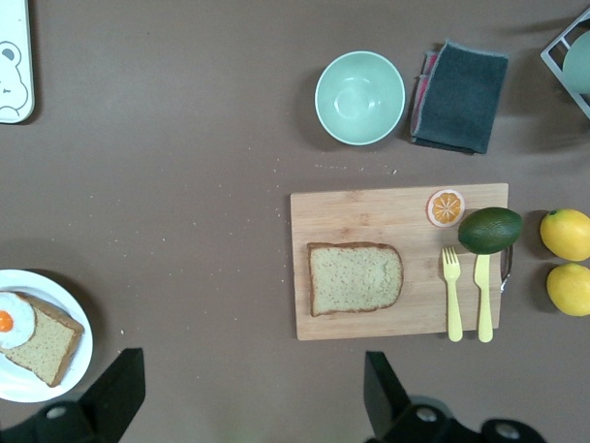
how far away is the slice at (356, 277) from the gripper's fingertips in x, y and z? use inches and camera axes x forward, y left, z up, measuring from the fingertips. (15.8, -4.8, -0.9)
